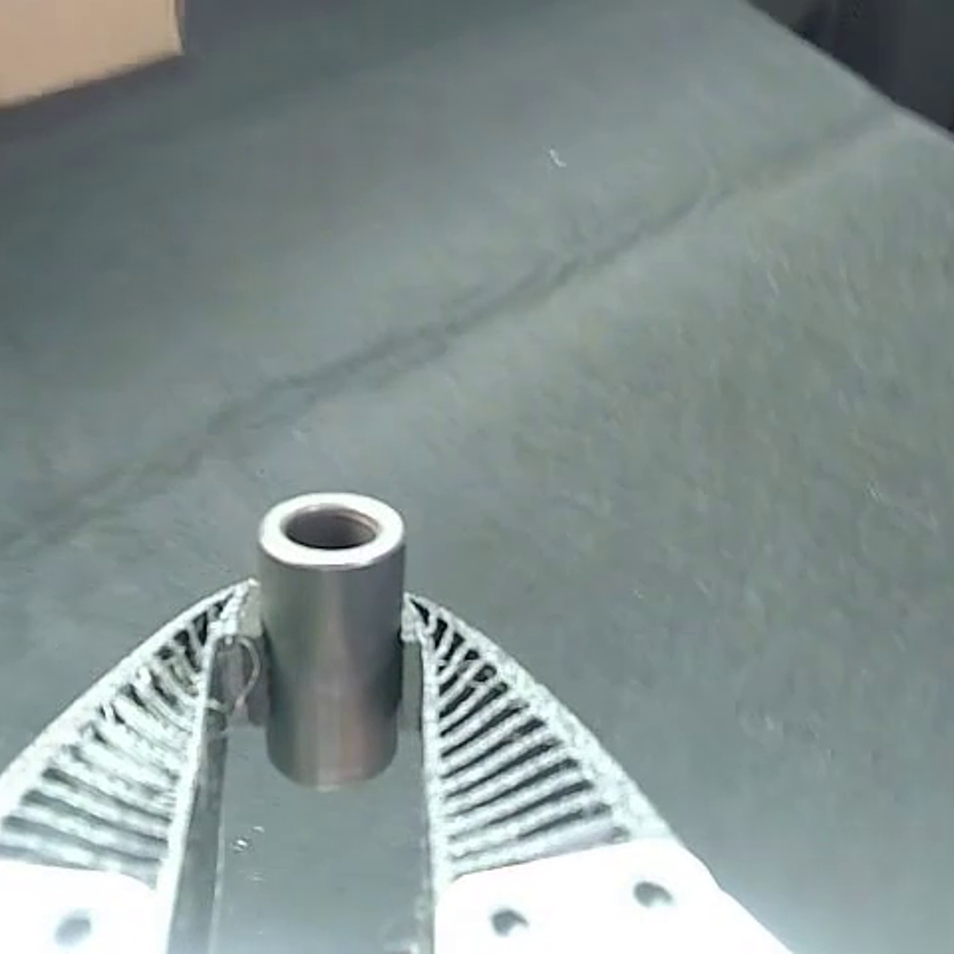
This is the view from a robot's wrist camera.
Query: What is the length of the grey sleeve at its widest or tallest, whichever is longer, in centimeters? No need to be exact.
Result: 4 cm
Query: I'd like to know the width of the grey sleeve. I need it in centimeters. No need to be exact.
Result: 2 cm
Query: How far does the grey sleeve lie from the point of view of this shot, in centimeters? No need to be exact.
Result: 12 cm
